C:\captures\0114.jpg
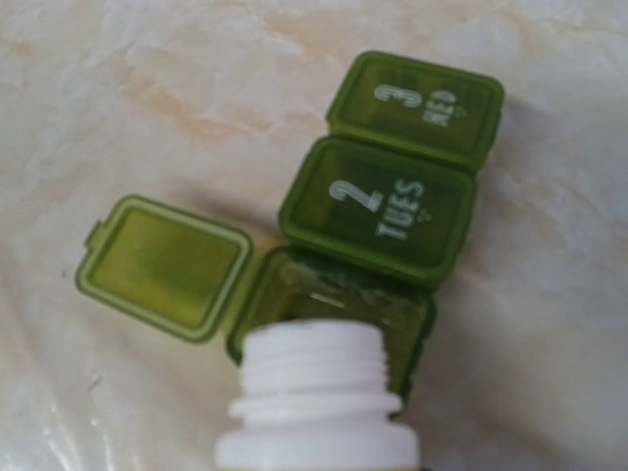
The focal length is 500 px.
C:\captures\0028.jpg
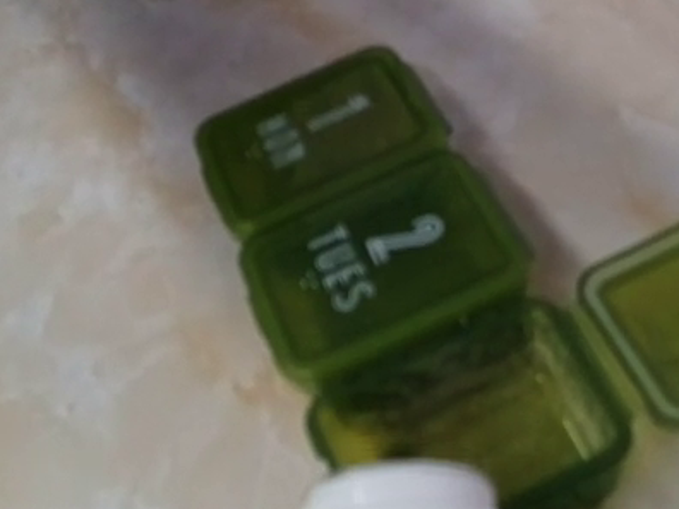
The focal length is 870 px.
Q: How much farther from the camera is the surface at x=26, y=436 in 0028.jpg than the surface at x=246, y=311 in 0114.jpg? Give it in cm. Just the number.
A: 4.8
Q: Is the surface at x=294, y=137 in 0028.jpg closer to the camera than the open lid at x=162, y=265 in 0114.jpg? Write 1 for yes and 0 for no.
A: 0
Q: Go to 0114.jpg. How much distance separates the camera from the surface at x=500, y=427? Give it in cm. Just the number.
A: 10.7
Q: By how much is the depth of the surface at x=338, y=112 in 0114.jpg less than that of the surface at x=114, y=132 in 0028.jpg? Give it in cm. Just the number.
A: 7.5
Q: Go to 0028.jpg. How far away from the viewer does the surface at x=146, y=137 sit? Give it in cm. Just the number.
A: 19.5
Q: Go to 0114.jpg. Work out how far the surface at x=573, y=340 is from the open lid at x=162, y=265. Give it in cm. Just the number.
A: 10.2
